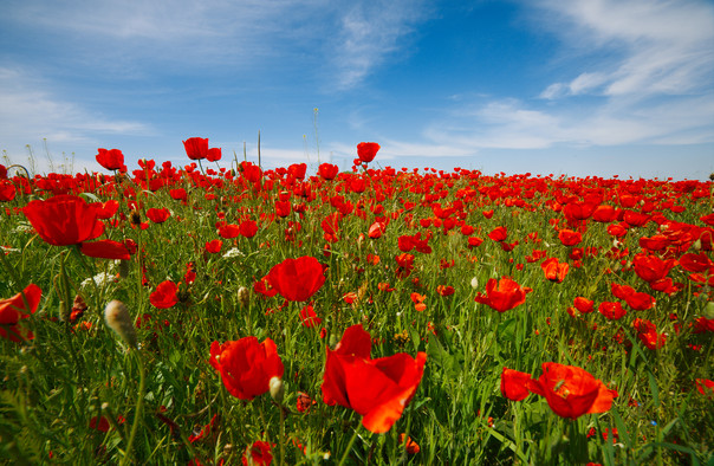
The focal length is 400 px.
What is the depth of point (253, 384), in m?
0.308
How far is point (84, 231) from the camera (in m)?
0.354
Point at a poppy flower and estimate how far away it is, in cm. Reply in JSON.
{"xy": [370, 380], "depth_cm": 24.8}
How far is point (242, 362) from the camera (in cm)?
31.0
